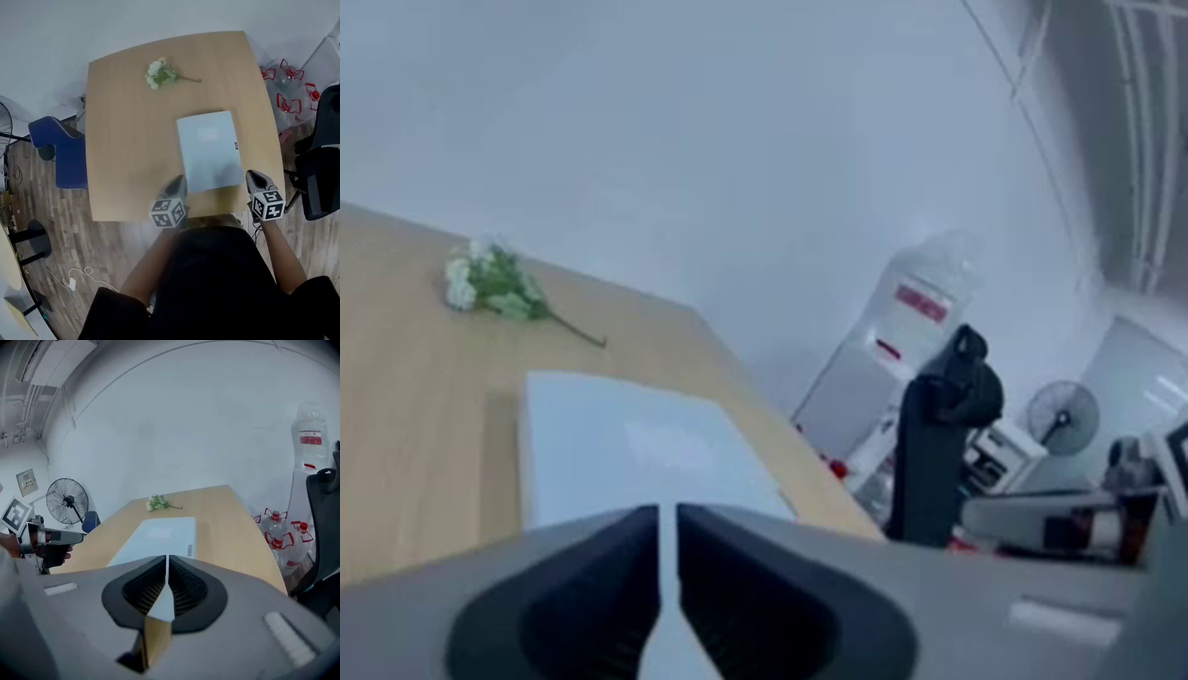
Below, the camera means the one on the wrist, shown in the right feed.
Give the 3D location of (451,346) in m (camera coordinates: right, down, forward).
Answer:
(-0.373, 0.011, 0.341)

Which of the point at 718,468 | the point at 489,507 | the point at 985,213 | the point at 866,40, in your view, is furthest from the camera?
the point at 985,213

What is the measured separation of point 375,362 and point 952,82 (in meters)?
1.772

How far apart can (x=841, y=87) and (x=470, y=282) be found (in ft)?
3.562

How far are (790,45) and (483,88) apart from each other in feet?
2.511

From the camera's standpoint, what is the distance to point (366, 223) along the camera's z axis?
1.361 ft

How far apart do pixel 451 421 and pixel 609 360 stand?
28.3 cm

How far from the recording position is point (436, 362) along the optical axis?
0.996 ft

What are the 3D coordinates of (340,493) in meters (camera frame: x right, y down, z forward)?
(-0.286, 0.118, 0.140)

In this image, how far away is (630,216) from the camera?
2.680 ft

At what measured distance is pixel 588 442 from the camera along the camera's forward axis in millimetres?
270

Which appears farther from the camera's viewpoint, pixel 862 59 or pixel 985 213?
pixel 985 213

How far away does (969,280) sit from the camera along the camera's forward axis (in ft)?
4.336

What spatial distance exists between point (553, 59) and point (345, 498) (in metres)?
0.839

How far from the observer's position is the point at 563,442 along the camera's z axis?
0.834 ft

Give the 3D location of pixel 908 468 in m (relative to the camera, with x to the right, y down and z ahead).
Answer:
(0.335, 0.287, 0.837)

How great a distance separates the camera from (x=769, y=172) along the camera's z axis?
3.185 feet

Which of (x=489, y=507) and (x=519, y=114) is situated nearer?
(x=489, y=507)

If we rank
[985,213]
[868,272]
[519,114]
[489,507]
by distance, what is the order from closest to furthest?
[489,507] < [519,114] < [868,272] < [985,213]

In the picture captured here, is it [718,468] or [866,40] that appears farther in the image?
[866,40]

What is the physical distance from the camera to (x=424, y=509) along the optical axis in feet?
0.597

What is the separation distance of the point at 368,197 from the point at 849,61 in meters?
1.296

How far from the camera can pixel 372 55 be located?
0.336m
